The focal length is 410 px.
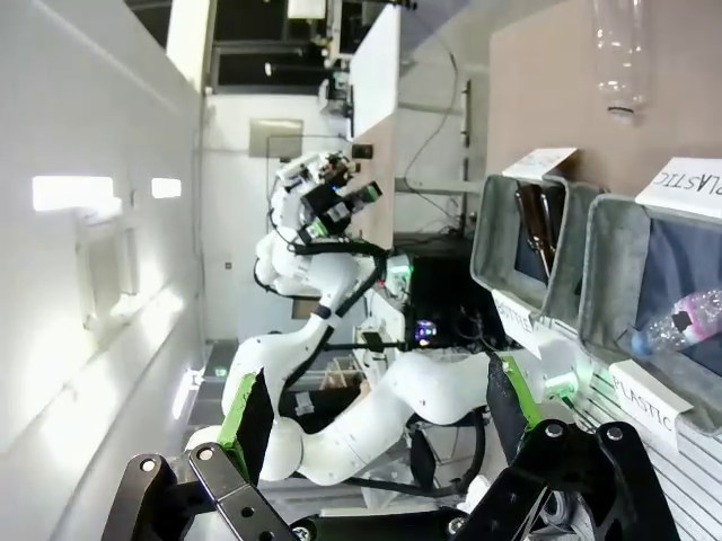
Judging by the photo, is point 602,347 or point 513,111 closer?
point 602,347

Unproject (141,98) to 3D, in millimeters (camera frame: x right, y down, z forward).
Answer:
(-1923, -1579, 3013)

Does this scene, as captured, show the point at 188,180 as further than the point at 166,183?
Yes

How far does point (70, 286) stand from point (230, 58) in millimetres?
4441

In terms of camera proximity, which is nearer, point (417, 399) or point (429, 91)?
point (417, 399)

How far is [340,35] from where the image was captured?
14.060ft

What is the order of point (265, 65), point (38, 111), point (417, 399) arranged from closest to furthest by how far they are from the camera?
point (417, 399) < point (38, 111) < point (265, 65)

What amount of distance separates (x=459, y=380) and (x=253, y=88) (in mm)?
5581

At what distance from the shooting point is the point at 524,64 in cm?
73.6

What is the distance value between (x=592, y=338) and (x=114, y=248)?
120.39 inches

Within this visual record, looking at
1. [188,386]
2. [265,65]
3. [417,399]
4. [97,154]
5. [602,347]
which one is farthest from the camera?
[265,65]

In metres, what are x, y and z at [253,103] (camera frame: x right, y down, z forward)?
(-1.508, -2.462, 5.288)

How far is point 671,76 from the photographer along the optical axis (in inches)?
15.24

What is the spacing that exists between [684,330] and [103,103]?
3177mm

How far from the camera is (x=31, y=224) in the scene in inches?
63.38

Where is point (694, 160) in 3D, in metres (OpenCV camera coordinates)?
(0.390, -0.138, 0.352)

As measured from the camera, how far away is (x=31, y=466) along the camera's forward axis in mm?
1373

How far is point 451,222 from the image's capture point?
265.6cm

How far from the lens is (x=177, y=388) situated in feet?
13.491

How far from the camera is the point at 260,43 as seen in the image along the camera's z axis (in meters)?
5.139

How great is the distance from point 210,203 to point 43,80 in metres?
3.910

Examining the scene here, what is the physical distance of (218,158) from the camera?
5.331m

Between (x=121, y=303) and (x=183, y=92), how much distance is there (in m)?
2.864
